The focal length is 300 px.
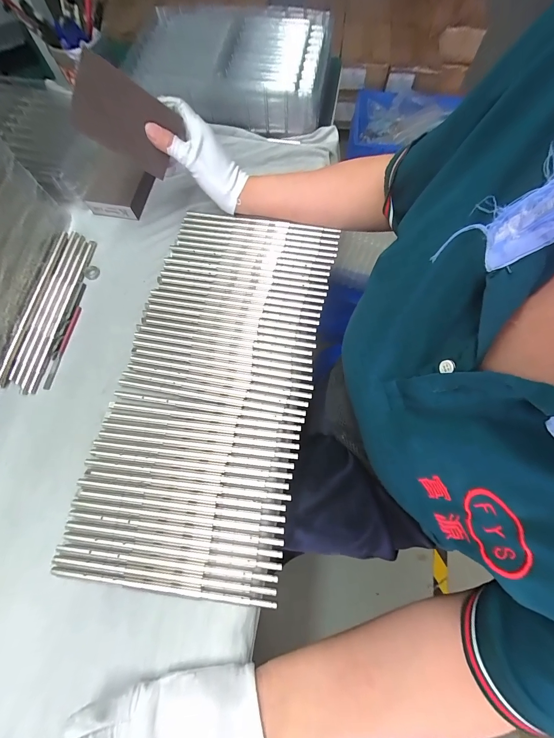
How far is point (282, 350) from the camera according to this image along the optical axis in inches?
13.54

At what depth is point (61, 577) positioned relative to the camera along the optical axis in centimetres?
27.9

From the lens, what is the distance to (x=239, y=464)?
306 millimetres

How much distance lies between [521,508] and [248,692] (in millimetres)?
239

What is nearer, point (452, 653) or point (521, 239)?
point (521, 239)

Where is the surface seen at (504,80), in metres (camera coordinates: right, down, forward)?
(0.136, -0.173, 0.178)

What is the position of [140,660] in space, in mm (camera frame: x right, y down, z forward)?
(-118, 253, 258)

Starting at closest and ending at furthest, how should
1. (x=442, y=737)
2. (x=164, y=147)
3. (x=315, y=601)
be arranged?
(x=442, y=737) < (x=164, y=147) < (x=315, y=601)

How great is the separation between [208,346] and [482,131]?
29.3 centimetres

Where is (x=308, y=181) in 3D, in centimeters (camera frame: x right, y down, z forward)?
(3.8, -22.8, 36.2)

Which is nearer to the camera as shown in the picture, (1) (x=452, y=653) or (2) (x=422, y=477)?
(2) (x=422, y=477)

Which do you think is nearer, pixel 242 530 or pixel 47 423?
pixel 242 530

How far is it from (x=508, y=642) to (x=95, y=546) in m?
0.348

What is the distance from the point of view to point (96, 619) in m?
0.269

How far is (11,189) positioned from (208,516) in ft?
1.417

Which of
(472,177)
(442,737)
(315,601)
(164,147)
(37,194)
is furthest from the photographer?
(315,601)

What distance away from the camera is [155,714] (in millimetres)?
231

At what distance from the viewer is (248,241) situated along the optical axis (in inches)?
15.42

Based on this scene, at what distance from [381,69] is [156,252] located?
1605 mm

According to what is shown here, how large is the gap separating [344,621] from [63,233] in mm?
1087

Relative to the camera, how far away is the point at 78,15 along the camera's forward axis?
38.6cm

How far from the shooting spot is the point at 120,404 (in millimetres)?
332

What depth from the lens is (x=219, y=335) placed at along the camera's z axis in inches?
13.87
